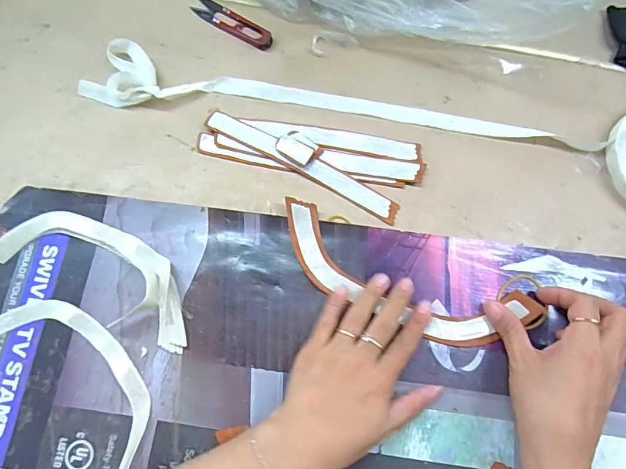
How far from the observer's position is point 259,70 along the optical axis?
1.428ft

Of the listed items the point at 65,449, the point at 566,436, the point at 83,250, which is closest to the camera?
the point at 566,436

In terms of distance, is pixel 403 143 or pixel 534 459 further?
pixel 403 143

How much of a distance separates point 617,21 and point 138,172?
19.65 inches

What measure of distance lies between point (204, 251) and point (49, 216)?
14.5 centimetres

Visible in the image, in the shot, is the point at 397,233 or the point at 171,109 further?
the point at 171,109

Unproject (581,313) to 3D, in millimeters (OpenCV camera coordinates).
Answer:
(200, 59, 318)

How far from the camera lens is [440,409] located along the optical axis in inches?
13.65

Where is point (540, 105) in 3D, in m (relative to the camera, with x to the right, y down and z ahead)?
(0.218, -0.124, 0.412)

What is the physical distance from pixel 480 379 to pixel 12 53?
1.855ft

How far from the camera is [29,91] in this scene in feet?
1.449

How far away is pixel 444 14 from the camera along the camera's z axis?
40.9cm

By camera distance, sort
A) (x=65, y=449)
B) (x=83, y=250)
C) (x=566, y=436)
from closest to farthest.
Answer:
1. (x=566, y=436)
2. (x=65, y=449)
3. (x=83, y=250)

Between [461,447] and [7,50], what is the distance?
58.6cm

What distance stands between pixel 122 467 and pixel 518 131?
45.1 centimetres

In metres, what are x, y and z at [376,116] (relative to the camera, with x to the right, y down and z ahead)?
(0.061, -0.115, 0.418)

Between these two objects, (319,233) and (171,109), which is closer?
(319,233)

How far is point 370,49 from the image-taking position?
1.434 feet

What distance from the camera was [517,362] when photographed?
0.326 m

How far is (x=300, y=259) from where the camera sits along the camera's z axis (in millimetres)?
381

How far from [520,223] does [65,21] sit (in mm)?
502

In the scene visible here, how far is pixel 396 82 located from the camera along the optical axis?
0.426 m

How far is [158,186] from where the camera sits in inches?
16.00
